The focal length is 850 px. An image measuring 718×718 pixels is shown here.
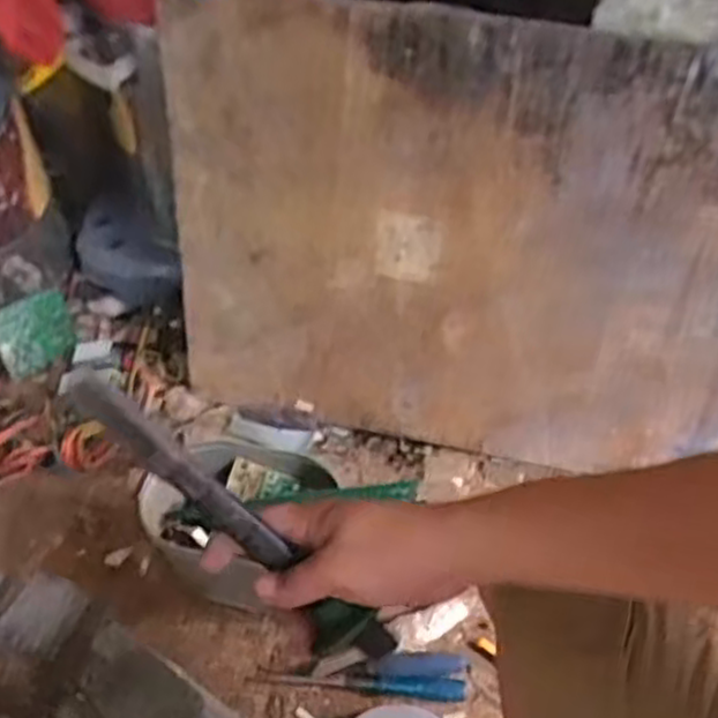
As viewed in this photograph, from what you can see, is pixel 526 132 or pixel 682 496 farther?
pixel 526 132

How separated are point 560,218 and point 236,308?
17.75 inches

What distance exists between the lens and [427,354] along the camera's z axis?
111.7cm

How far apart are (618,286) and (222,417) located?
1.798ft

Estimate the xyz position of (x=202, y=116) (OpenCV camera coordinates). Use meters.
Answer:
(-0.177, -0.266, 1.107)

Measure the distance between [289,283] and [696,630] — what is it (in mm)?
803

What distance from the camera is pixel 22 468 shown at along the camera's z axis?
115.8cm

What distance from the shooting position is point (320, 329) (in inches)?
46.48

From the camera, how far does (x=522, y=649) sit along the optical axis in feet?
1.674

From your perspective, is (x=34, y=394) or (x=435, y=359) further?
(x=34, y=394)

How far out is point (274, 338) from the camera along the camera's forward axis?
1208 mm

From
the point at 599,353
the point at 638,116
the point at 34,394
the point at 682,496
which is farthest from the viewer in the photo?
the point at 34,394

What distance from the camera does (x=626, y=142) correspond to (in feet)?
3.136

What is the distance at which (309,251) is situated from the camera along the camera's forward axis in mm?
1139

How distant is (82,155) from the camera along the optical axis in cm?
145.0

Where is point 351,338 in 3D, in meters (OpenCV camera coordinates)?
(-0.007, -0.017, 1.121)

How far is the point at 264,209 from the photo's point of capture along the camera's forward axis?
3.710ft

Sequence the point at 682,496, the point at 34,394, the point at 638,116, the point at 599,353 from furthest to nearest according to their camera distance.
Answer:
the point at 34,394, the point at 599,353, the point at 638,116, the point at 682,496

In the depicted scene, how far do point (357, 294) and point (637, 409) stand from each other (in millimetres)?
387

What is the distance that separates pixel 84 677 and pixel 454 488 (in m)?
0.607

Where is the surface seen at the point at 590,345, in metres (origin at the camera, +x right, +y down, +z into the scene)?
(0.286, -0.011, 1.053)

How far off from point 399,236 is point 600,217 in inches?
9.42

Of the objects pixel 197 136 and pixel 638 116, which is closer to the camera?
pixel 638 116
